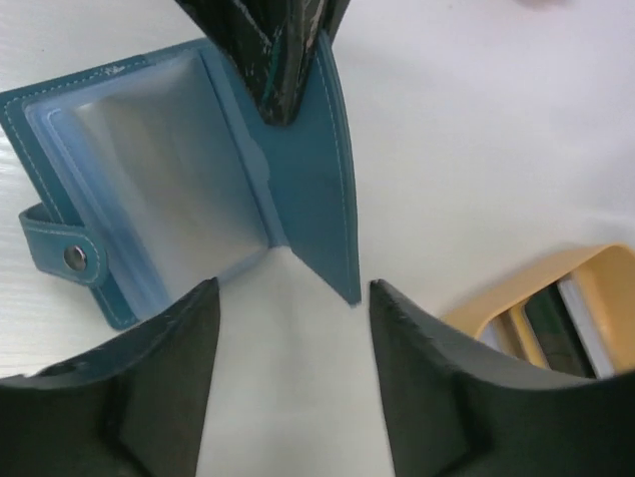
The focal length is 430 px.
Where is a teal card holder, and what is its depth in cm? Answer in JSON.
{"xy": [180, 186], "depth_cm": 18.5}
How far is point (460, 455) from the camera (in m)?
0.07
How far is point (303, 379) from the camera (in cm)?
22.2
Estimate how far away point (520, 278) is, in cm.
27.9
